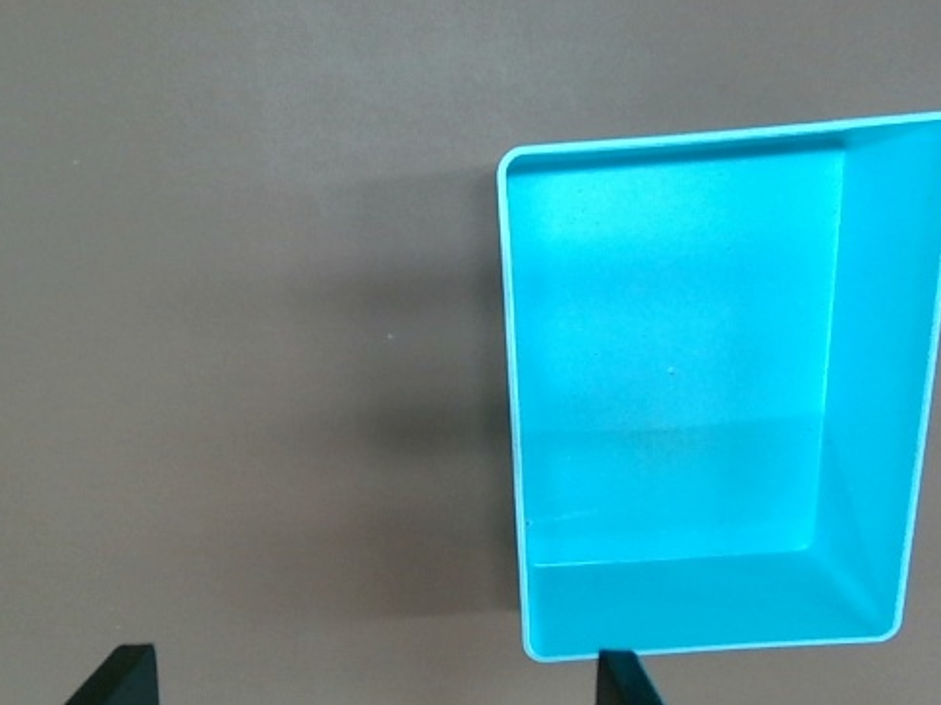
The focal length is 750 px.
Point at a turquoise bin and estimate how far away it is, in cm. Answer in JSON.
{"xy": [727, 296], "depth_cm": 50.9}
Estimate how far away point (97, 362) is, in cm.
53.5
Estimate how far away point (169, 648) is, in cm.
60.7
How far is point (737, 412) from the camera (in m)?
0.53
